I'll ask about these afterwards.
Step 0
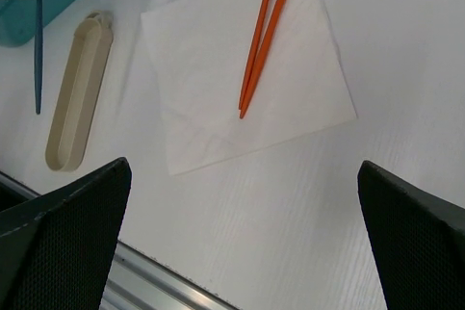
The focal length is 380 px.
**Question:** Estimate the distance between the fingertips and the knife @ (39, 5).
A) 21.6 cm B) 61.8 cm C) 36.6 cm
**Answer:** C)

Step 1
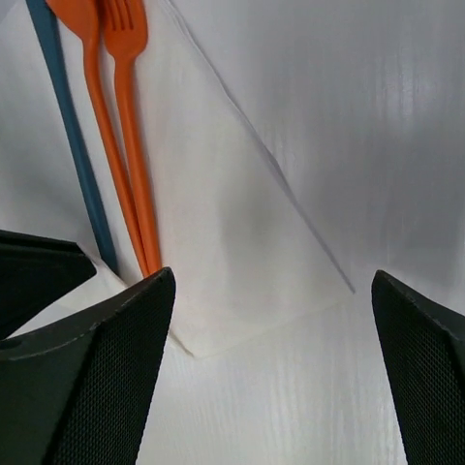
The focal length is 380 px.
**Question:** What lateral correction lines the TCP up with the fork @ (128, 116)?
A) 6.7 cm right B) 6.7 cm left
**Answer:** B)

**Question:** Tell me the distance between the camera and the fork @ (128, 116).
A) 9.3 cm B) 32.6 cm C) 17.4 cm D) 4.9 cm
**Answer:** C)

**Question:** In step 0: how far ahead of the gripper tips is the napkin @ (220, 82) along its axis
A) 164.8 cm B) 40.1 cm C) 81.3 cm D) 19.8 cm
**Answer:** D)

